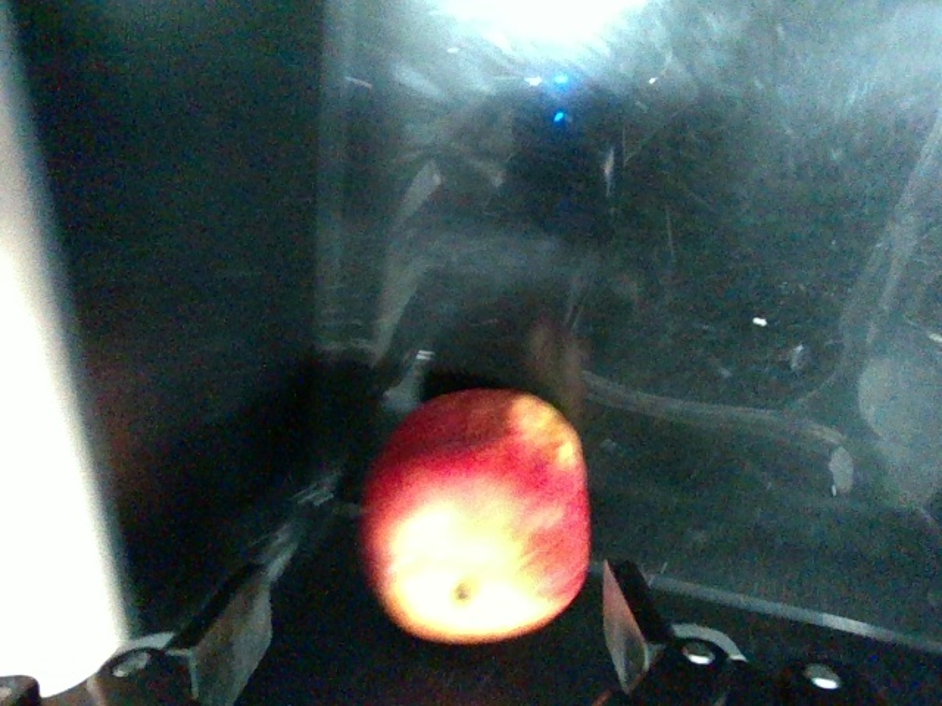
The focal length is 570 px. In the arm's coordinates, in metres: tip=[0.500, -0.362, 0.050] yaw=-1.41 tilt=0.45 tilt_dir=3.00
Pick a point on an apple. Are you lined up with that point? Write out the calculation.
Apple: pixel (476, 521)
Spot straight below the gripper: (443, 560)
Error right in the picture ≈ 0.010 m
Error up in the picture ≈ 0.012 m
Picture right, in the arm's axes = (cos(yaw), sin(yaw)) = (cos(-1.41), sin(-1.41)) = (0.160, -0.987)
Picture up, in the arm's axes = (-sin(yaw), cos(yaw)) = (0.987, 0.160)
Move = error right × picture right + error up × picture up = 0.010 × (0.160, -0.987) + 0.012 × (0.987, 0.160) = (0.013, -0.008) m
Target = tip + move = (0.500, -0.362) + (0.013, -0.008) = (0.513, -0.370) m
Length of the move = √(0.013² + (-0.008)²) = 0.015 m
Lined up (within 0.02 m)? 0.015 < 0.02, so yes
